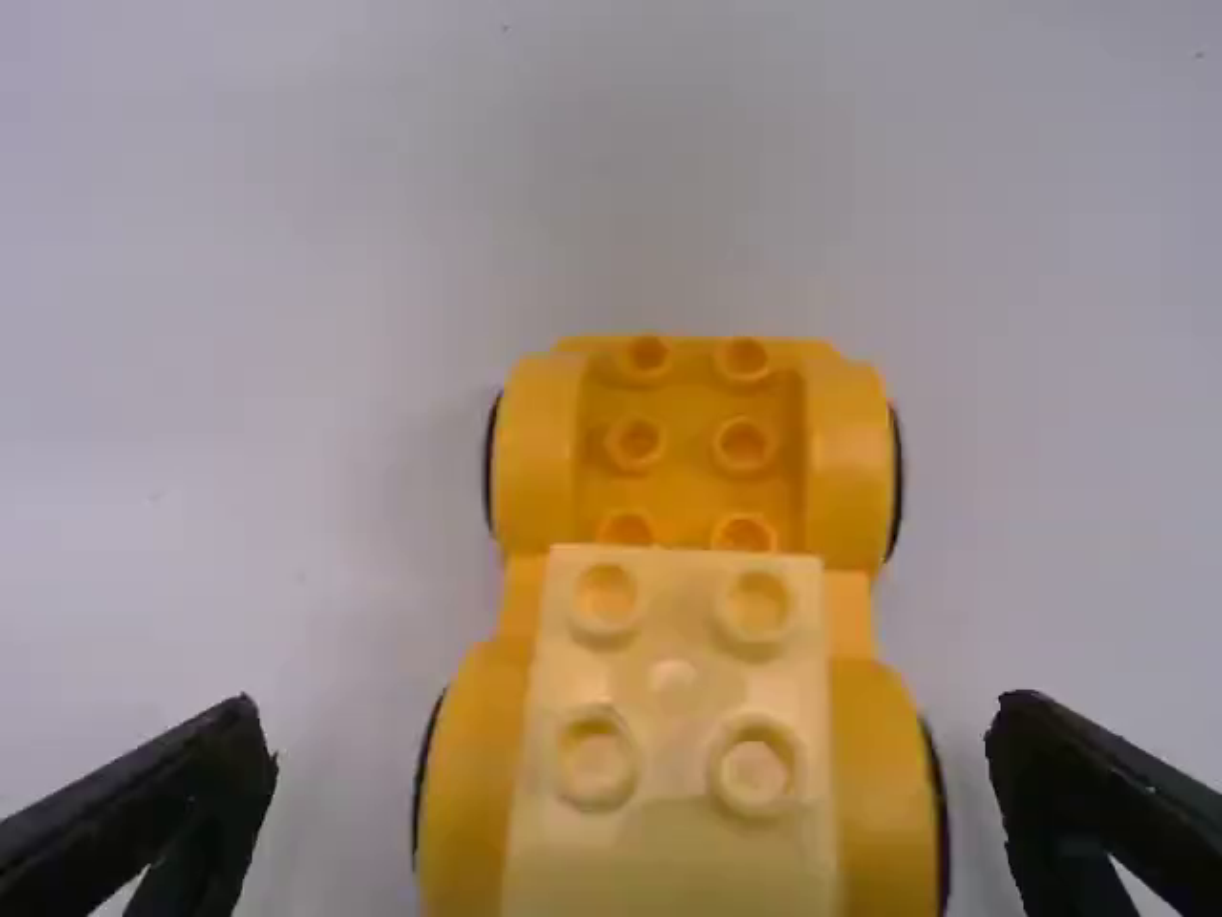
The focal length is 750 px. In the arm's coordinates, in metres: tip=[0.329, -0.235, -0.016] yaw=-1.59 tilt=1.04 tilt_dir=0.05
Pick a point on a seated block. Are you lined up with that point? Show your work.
Seated block: at (673, 746)
Spot straight below the gripper: (631, 736)
Gap right in the picture ~ 0.006 m
Gap up in the picture ~ -0.005 m
Picture right, in the arm's axes = (cos(yaw), sin(yaw)) = (cos(-1.59), sin(-1.59)) = (-0.019, -1.000)
Picture up, in the arm's axes = (-sin(yaw), cos(yaw)) = (1.000, -0.019)
Move = gap right * picture right + gap up * picture up = 0.006 * (-0.019, -1.000) + (-0.005) * (1.000, -0.019) = (-0.005, -0.006) m
New position = tip + move = (0.329, -0.235) + (-0.005, -0.006) = (0.324, -0.241) m
Distance to move = sqrt((-0.005)**2 + (-0.006)**2) = 0.008 m
Lined up (within 0.02 m)? 0.008 < 0.02, so yes
